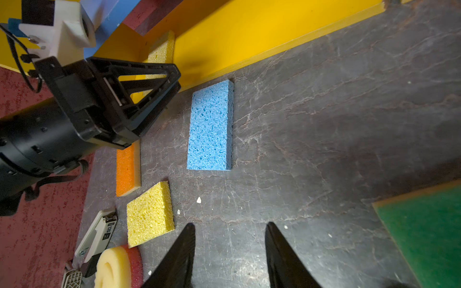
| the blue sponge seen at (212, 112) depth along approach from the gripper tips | 16.8 cm. |
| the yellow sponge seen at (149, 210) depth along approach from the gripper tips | 13.7 cm. |
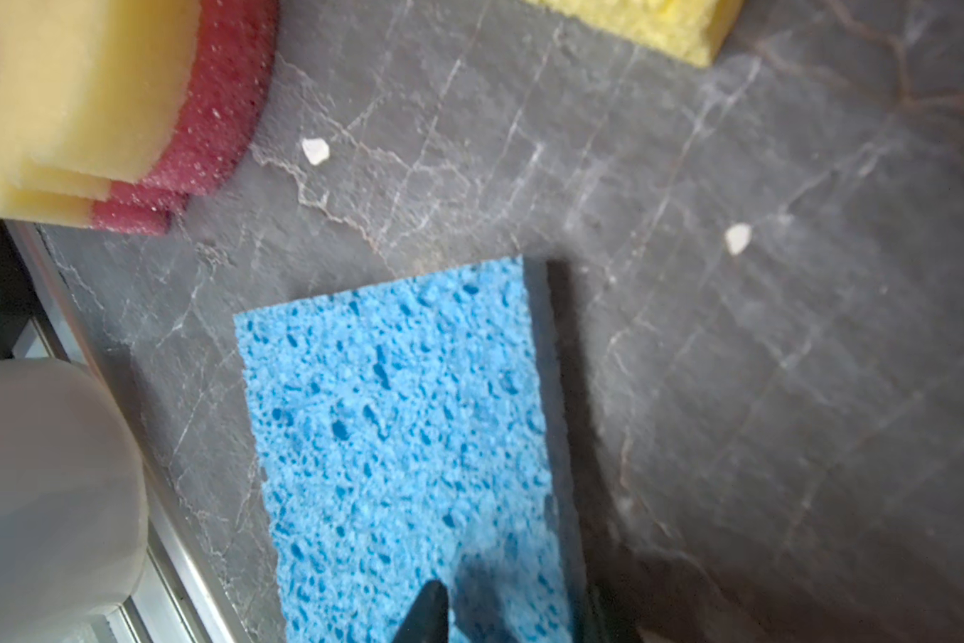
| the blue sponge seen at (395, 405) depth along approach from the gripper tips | 1.8 cm. |
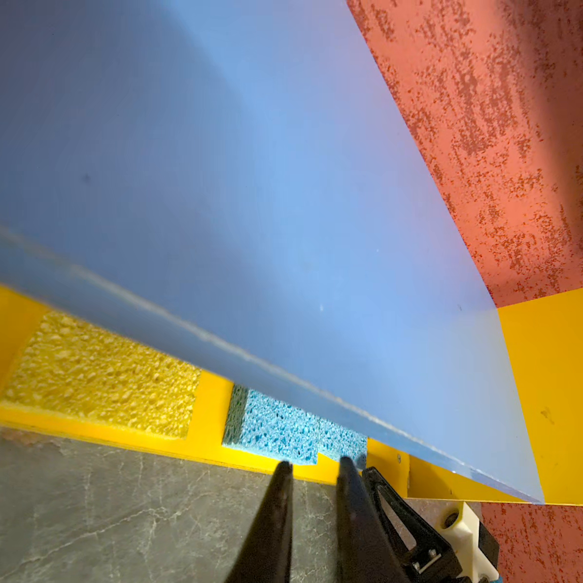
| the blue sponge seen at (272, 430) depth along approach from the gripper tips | 8.9 cm. |
